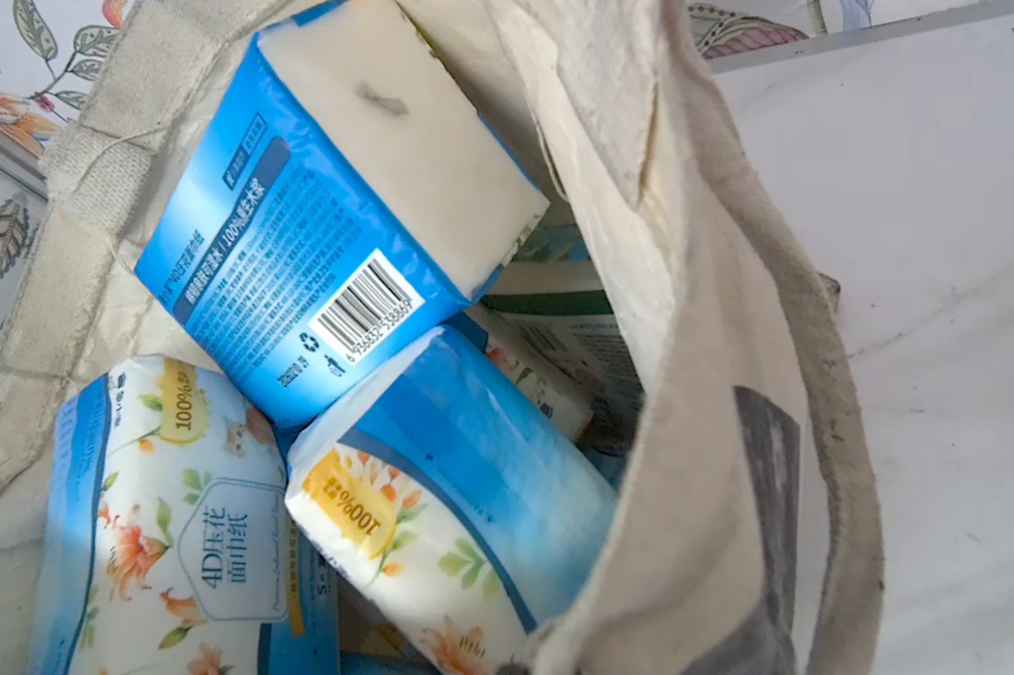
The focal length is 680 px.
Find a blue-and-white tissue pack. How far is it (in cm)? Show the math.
Location: (355, 206)
Edges: (228, 90), (416, 336)
Size in pixels = √((416 − 228)² + (336 − 90)²) = 310 px
Physical size ≈ 8.4 cm
Distance from the camera = focal length × physical size ÷ size in pixels = 680 × 8.4 ÷ 310 = 18.4 cm
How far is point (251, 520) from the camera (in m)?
0.221
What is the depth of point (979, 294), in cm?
33.9
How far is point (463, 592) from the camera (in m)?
0.175
